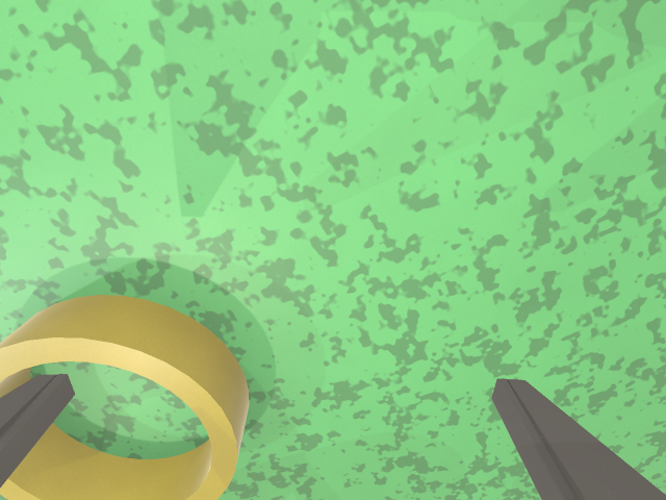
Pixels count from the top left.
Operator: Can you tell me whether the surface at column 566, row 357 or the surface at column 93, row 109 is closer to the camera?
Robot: The surface at column 93, row 109 is nearer the lens.
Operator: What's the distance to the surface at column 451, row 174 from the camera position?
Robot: Somewhere near 11.7 cm.
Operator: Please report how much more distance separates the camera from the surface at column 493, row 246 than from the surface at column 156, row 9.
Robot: The surface at column 493, row 246 is farther by 3.1 cm.
